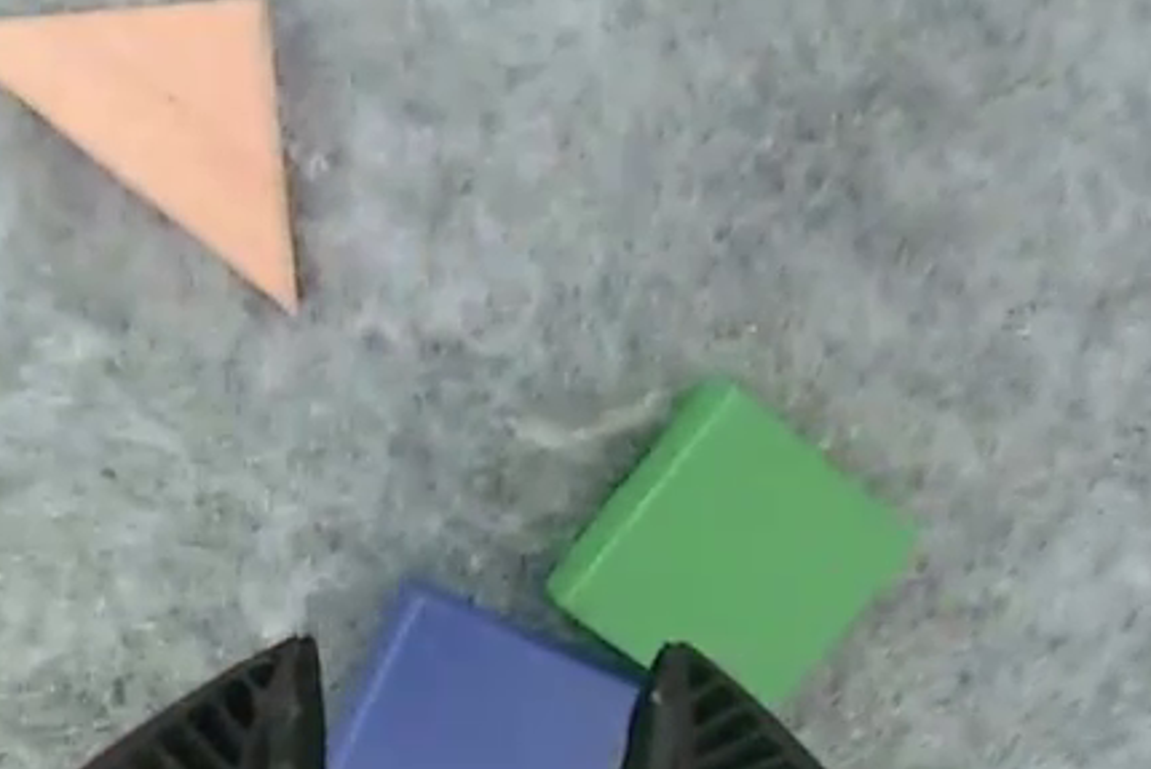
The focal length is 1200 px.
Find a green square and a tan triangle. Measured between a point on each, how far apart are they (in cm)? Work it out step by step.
Green square: at (734, 539), depth ~ 15.5 cm
Tan triangle: at (169, 111), depth ~ 13.2 cm
Gap across the image ~ 8.3 cm
Depth gap = 15.5 - 13.2 = 2.3 cm
Straight-line distance = sqrt(gap across the image**2 + depth gap**2) = sqrt(8.3**2 + 2.3**2) = 8.6 cm
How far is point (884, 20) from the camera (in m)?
0.155
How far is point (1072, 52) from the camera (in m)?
0.162
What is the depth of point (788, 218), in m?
0.158
